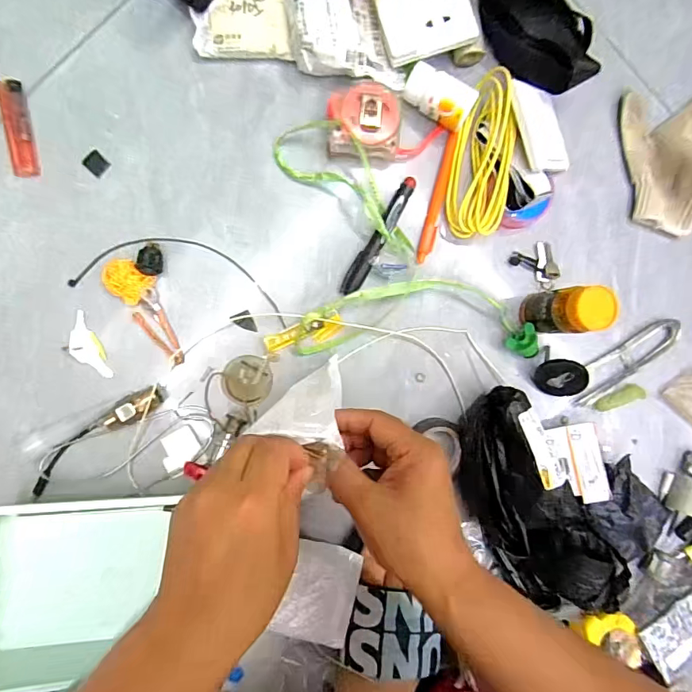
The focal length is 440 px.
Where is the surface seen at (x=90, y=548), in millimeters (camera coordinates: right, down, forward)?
(-243, 193, 419)

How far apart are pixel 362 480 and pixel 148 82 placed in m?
0.41

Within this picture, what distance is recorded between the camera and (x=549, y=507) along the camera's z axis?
1.382ft

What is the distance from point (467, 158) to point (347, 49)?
0.16 m

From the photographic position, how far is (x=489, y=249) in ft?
1.56

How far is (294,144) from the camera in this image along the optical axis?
430 millimetres

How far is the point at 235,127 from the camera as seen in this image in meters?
0.43

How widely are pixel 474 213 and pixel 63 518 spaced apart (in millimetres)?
489

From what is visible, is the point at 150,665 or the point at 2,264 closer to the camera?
the point at 150,665

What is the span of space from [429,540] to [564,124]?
18.52 inches

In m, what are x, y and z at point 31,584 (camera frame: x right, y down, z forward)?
(-0.277, 0.210, 0.389)

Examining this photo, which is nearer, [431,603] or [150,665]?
[150,665]

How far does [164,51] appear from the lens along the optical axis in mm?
415

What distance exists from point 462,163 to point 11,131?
0.42m

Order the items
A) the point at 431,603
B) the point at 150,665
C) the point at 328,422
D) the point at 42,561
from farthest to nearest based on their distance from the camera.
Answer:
the point at 42,561 → the point at 328,422 → the point at 431,603 → the point at 150,665

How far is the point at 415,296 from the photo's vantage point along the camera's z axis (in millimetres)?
453

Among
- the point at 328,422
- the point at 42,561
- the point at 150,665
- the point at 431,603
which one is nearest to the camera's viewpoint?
the point at 150,665

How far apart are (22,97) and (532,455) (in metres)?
0.57

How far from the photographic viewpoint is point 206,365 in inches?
16.68

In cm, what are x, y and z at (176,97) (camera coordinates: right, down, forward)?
(-16.1, -23.6, 41.8)

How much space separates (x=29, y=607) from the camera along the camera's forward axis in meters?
0.39

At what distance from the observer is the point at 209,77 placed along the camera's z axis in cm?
42.2
